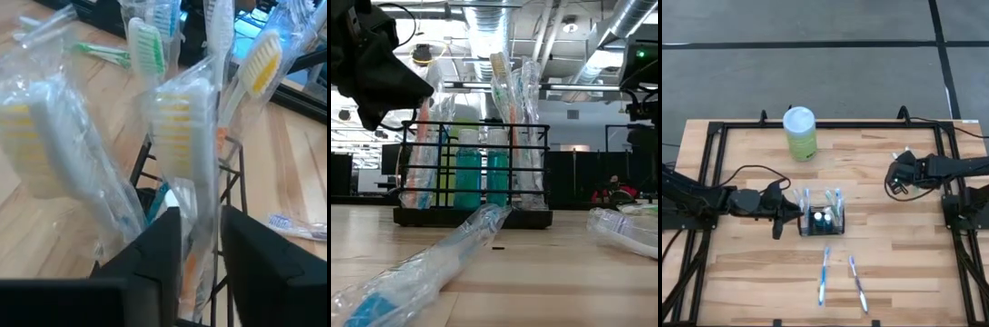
1. In the gripper's camera frame: up or down to point at the wrapped toothbrush seen at (179, 127)?
up
